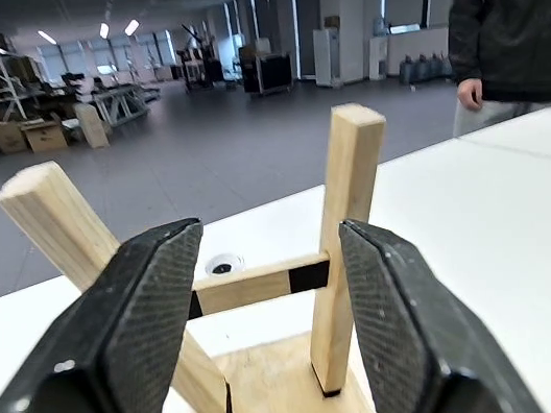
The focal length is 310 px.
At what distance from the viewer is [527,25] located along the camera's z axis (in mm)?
894

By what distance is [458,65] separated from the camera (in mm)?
1023

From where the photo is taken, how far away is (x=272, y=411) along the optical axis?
23.7cm

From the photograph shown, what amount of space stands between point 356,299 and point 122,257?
0.060 meters

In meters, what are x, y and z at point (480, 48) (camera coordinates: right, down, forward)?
(0.631, -0.486, 0.979)

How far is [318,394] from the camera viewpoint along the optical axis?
9.61 inches

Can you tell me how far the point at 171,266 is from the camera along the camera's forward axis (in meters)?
0.078

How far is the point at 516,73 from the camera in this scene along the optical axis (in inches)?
37.22

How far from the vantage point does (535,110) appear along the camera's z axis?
3.278 feet

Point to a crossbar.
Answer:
(258, 284)

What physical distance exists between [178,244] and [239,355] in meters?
0.237

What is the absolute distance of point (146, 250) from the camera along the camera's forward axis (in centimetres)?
7.3

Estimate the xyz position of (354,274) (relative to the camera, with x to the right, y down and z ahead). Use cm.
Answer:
(2.1, 1.8, 8.5)
